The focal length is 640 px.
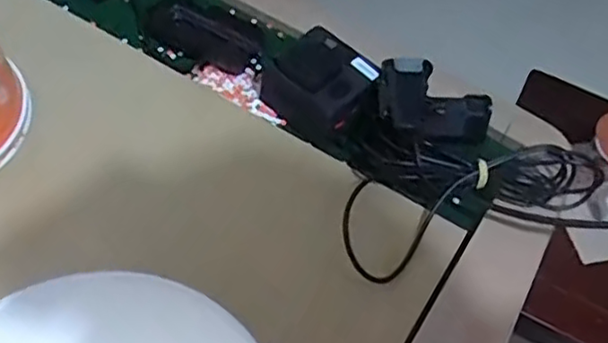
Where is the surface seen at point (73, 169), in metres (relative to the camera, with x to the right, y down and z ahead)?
(-0.208, -0.002, 0.582)

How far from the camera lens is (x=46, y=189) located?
583mm

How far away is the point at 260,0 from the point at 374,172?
0.228m

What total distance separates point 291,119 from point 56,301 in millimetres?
283

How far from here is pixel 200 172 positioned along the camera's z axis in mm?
564

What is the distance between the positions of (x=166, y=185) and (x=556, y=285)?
0.540m

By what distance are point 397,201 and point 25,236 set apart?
0.338 m

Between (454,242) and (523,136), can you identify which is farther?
(523,136)

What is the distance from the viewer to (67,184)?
1.919 feet

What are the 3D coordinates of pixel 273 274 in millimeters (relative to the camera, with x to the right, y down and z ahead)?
(-27, 92, 576)

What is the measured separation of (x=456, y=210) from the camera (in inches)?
19.70

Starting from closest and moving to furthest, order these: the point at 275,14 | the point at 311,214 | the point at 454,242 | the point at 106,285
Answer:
the point at 106,285 → the point at 454,242 → the point at 311,214 → the point at 275,14

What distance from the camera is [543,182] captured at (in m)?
0.480

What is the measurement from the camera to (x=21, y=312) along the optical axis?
11.45 inches

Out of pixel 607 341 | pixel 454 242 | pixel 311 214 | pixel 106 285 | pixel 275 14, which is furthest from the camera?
pixel 607 341

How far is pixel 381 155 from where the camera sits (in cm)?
49.2

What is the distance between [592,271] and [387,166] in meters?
0.489

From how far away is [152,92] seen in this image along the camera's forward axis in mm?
564

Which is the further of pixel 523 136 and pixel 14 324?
pixel 523 136

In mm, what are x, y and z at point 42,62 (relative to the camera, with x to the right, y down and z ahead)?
(-236, -98, 580)

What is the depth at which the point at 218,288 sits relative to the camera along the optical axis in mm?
595

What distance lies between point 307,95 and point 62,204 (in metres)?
0.254

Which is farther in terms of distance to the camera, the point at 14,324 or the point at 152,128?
the point at 152,128
